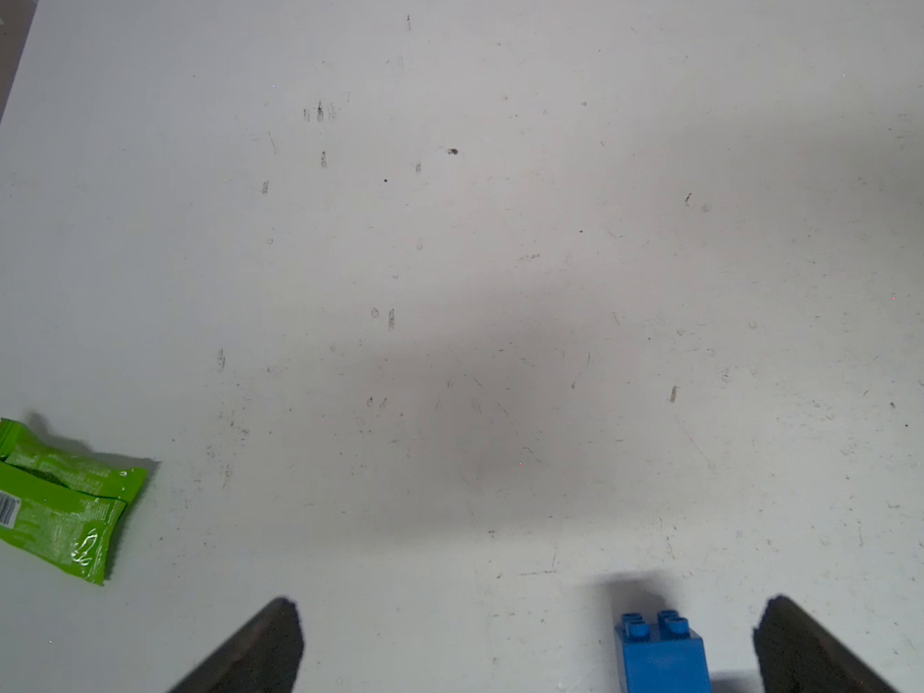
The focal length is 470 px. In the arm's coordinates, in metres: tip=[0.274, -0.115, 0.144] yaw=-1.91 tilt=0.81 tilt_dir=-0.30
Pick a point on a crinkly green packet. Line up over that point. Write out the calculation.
Crinkly green packet: at (51, 504)
Spot straight below the gripper: (538, 570)
Offset right in the picture ≈ -0.240 m
Offset up in the picture ≈ 0.029 m
Picture right, in the arm's axes = (cos(yaw), sin(yaw)) = (cos(-1.91), sin(-1.91)) = (-0.333, -0.943)
Picture up, in the arm's axes = (-sin(yaw), cos(yaw)) = (0.943, -0.333)
Move = offset right * picture right + offset up * picture up = -0.240 * (-0.333, -0.943) + 0.029 * (0.943, -0.333) = (0.107, 0.217) m
New position = tip + move = (0.274, -0.115) + (0.107, 0.217) = (0.381, 0.102) m
Distance to move = sqrt(0.107^2 + 0.217^2) = 0.242 m
Lined up already (within 0.02 m)? 0.242 >= 0.02, so no
